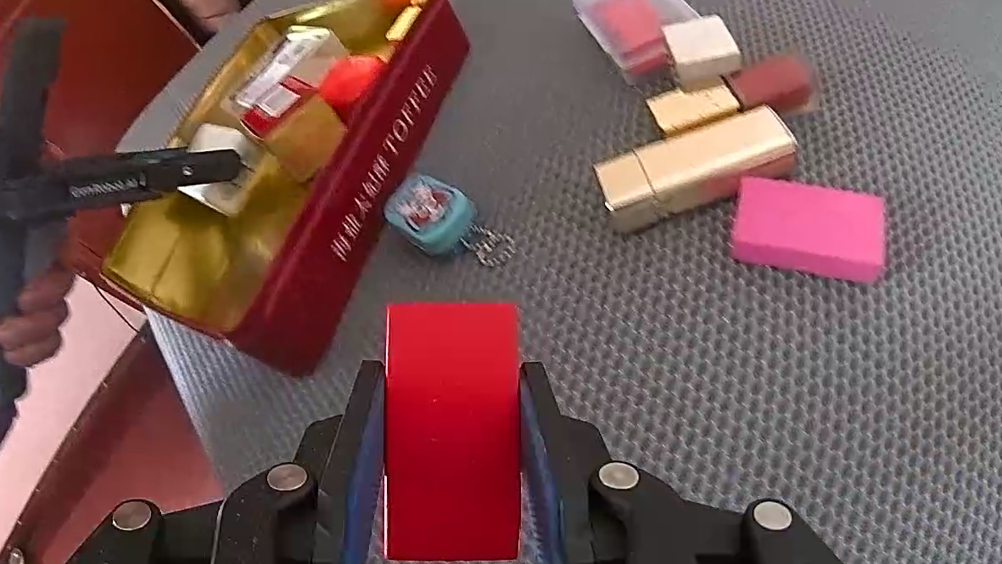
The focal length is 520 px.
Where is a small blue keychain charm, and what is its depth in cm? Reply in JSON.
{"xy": [433, 215], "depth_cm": 23.1}
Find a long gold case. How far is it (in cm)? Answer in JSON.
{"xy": [696, 169], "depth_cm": 18.8}
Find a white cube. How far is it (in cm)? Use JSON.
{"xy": [702, 51], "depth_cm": 20.1}
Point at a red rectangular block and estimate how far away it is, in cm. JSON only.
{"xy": [451, 431], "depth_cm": 10.5}
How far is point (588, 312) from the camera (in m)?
0.20
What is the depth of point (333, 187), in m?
0.23
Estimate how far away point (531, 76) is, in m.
0.29
